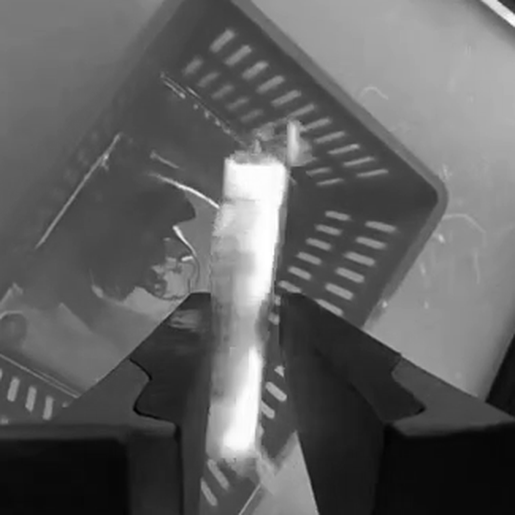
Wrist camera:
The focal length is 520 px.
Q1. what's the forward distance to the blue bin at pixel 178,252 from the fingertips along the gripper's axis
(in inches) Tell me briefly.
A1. I'd say 4 inches.

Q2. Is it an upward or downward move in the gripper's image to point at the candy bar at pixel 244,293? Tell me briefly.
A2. Looks like up.

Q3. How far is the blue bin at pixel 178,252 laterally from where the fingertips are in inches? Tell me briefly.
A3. 1 inch left, approximately.

